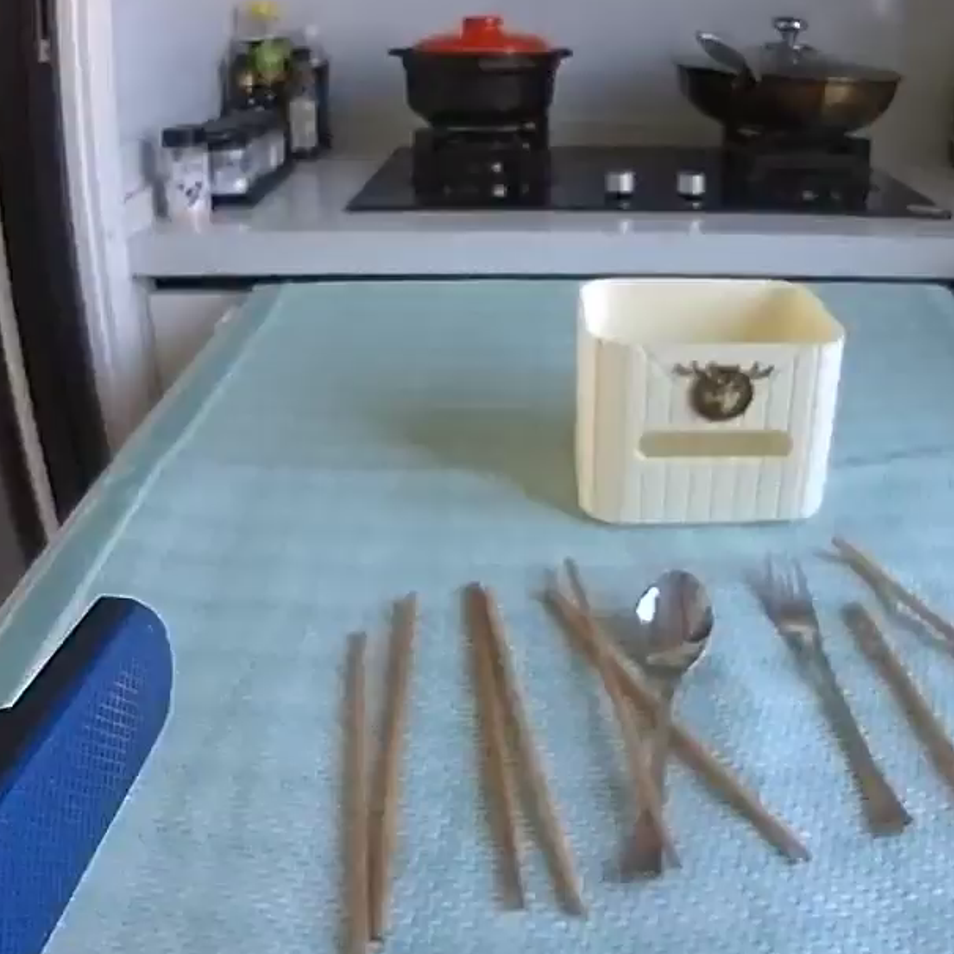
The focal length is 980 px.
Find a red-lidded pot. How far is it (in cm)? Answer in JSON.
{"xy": [479, 74], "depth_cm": 122.6}
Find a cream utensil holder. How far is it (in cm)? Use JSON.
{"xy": [706, 380], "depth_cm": 57.3}
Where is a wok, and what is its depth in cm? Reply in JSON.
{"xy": [776, 88], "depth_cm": 117.6}
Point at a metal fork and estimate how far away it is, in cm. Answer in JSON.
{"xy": [784, 594], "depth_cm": 53.8}
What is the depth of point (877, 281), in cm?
107.4
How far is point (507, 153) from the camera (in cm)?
127.8
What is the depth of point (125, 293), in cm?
103.3
